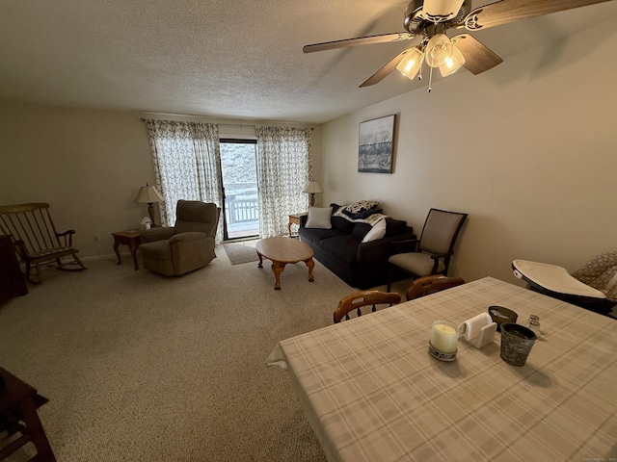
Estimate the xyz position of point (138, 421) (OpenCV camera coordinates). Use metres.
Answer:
(-1.02, 1.14, 1.45)

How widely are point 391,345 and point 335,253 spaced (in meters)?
2.35

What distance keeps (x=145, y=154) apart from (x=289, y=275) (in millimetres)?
3211

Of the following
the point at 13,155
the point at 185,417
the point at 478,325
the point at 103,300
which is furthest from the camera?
the point at 13,155

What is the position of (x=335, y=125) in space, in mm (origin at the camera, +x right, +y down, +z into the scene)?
(540, -2073, 4750)

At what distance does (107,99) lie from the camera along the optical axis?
10.4 ft

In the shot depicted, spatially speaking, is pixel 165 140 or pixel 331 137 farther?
pixel 331 137

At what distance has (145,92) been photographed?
292 centimetres

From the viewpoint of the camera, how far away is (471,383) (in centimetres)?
78

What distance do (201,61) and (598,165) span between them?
3.24m

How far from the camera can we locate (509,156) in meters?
2.26

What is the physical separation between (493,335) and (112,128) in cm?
518

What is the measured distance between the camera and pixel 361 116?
402 centimetres

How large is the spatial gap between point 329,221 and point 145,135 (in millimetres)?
3412

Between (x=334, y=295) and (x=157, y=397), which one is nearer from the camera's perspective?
(x=157, y=397)

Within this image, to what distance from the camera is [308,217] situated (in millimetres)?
4488

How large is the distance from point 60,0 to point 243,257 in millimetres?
3297

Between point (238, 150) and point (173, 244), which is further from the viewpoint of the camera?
point (238, 150)

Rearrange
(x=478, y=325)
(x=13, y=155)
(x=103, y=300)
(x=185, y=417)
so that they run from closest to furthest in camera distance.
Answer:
1. (x=478, y=325)
2. (x=185, y=417)
3. (x=103, y=300)
4. (x=13, y=155)

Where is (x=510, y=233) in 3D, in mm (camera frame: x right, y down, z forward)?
(1943, 23, 2326)

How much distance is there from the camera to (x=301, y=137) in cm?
510

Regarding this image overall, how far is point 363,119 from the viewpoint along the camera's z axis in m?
3.96

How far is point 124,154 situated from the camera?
12.9ft
